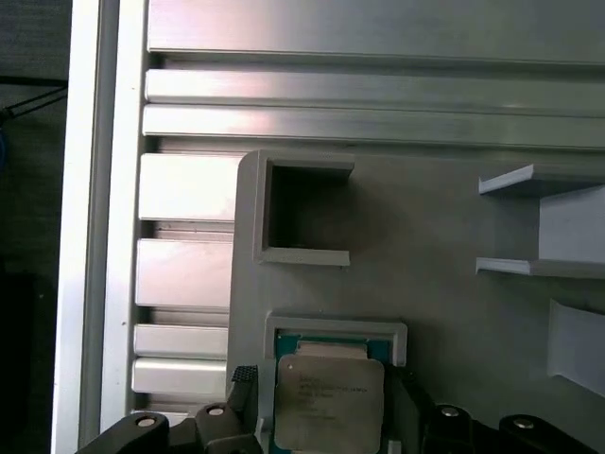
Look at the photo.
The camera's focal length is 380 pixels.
* **the empty square pocket near 302,214 distance from lens:** 0.166 m
* **depth at the cpu near 326,404:** 0.148 m
* **the spot at 103,57 z-depth:** 0.178 m
* **far object the spot at 119,99 vs the spot at 301,435:** the spot at 119,99
* **the spot at 588,210 camera distance:** 0.135 m
* **the spot at 302,310 depth estimate:** 0.164 m
